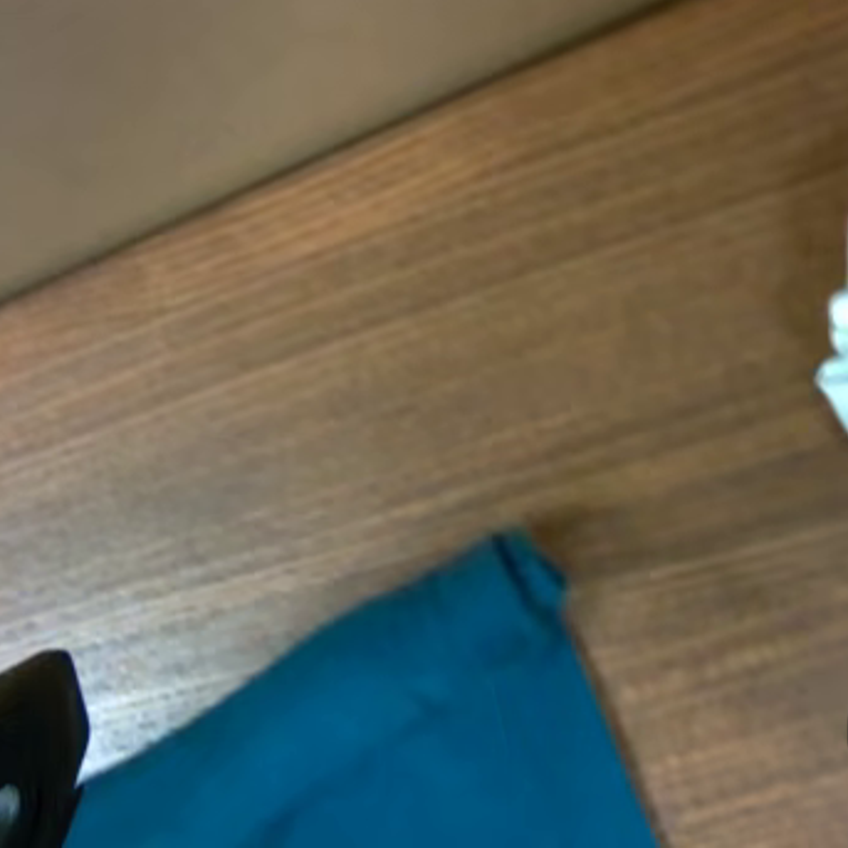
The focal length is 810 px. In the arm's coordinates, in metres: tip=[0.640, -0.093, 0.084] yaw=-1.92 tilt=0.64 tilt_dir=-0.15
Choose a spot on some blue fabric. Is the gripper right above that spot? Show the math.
Blue fabric: pixel (411, 737)
Where the gripper would land: (540, 631)
Gap right in the picture ≈ -0.030 m
Gap up in the picture ≈ -0.024 m
Picture right, in the arm's axes = (cos(yaw), sin(yaw)) = (cos(-1.92), sin(-1.92)) = (-0.342, -0.940)
Picture up, in the arm's axes = (-sin(yaw), cos(yaw)) = (0.940, -0.342)
Move = gap right · picture right + gap up · picture up = -0.030 · (-0.342, -0.940) + (-0.024) · (0.940, -0.342) = (-0.012, 0.036) m
Goal = tip + move = (0.640, -0.093) + (-0.012, 0.036) = (0.628, -0.057) m
Distance to move = √((-0.012)² + 0.036²) = 0.038 m
Lined up (within 0.02 m)? 0.038 ≥ 0.02, so no
